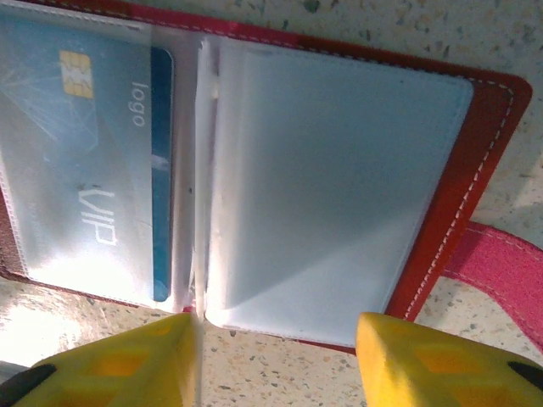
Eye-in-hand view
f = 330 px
Which is at less depth: the point at (99, 272) or the blue VIP credit card at (84, 161)?
Answer:
the blue VIP credit card at (84, 161)
I need to know which of the point at (216, 354) and the red folding card holder at (488, 136) is farther from the camera.
Answer:
the point at (216, 354)
does the camera sit more than 44 mm from the point at (132, 33)
(Y/N)
Answer:
Y
